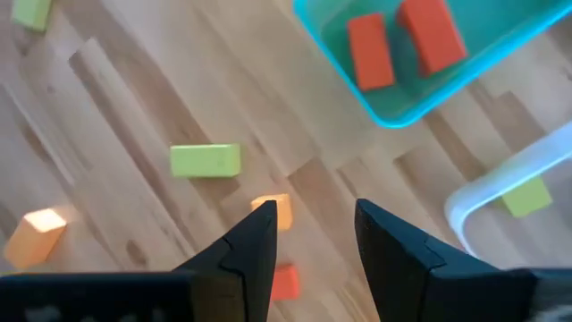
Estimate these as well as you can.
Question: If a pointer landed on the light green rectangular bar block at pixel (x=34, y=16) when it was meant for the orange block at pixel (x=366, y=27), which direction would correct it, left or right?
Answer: Right.

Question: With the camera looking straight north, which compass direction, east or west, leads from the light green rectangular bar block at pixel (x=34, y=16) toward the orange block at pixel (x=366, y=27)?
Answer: East.

